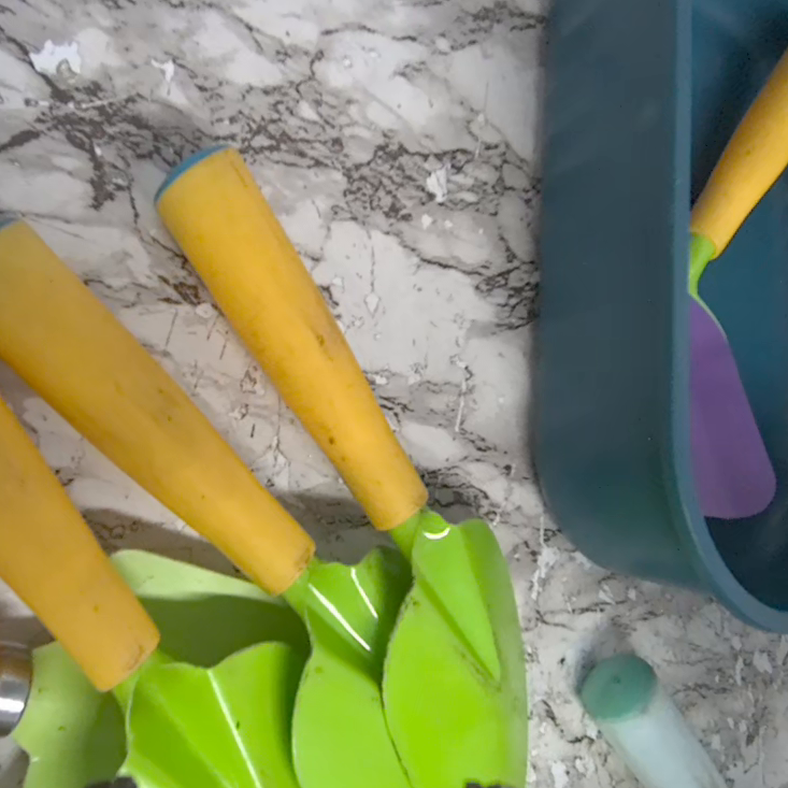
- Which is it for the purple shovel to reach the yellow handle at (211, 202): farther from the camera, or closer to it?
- closer
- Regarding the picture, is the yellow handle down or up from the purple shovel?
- up
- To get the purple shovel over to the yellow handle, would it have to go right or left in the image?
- left
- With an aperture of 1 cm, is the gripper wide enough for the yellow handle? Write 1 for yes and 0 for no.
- 0
